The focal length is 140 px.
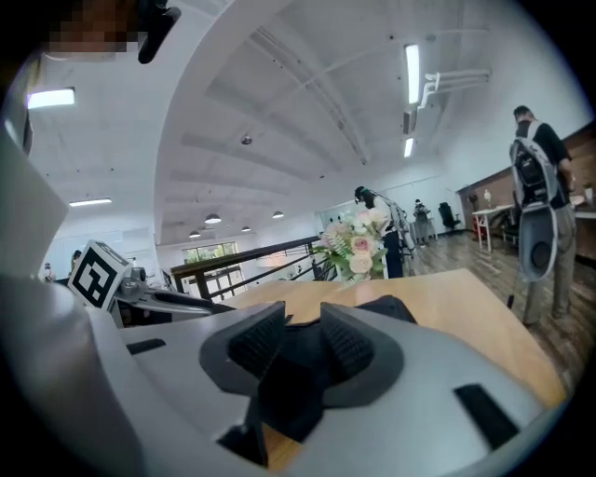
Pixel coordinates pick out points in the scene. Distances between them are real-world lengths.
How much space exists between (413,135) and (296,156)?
3.447m

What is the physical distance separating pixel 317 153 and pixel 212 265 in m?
4.570

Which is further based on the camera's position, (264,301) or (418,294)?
(264,301)

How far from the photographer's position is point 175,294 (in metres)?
0.174

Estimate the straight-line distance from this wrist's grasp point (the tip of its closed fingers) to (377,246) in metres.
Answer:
0.235

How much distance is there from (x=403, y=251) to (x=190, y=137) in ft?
15.128

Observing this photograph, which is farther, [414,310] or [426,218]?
[426,218]

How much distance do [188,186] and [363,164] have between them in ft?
21.493

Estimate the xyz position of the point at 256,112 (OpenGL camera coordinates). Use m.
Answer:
(-0.861, 2.481, -2.220)

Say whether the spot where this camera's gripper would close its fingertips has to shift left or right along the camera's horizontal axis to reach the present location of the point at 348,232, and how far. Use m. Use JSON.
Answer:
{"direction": "right", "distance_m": 0.104}

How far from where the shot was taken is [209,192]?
15.389 ft

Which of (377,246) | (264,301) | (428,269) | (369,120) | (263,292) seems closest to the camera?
(377,246)

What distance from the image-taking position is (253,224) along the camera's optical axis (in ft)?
24.630

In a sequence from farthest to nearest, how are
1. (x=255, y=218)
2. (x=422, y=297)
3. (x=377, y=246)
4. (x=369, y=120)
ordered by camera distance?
(x=255, y=218) > (x=369, y=120) > (x=422, y=297) > (x=377, y=246)

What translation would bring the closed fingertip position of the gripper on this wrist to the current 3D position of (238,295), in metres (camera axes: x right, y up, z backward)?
(-0.384, -0.335, -0.722)

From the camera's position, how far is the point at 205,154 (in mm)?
3004

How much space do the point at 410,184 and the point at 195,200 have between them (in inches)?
319.91

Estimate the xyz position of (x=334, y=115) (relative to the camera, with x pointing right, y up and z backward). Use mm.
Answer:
(757, 2575, -2437)

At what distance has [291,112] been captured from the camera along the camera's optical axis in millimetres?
2434

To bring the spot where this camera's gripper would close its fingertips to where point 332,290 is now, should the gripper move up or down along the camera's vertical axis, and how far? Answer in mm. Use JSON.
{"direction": "down", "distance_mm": 206}

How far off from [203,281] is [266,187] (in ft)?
18.285

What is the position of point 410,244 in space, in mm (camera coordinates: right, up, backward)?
(1434, -113, -1549)

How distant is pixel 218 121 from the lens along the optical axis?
2207mm

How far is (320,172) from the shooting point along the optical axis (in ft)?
18.642

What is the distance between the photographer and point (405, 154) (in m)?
3.377

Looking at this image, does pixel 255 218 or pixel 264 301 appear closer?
pixel 264 301

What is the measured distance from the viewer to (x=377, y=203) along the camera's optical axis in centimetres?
148.9
